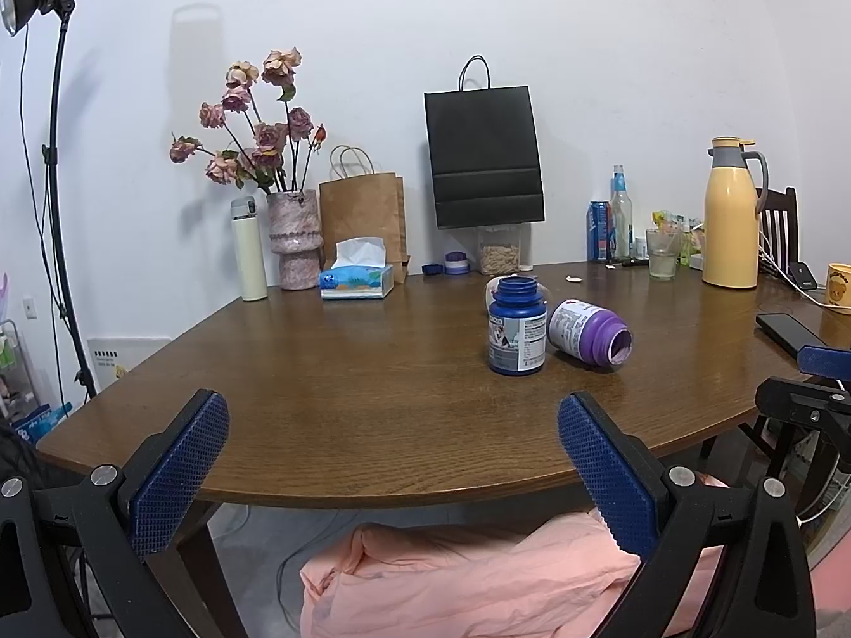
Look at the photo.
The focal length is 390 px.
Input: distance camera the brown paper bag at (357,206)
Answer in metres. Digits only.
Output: 0.924
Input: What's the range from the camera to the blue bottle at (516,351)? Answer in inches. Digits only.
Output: 15.1
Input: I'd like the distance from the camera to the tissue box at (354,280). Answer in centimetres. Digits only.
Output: 77.4
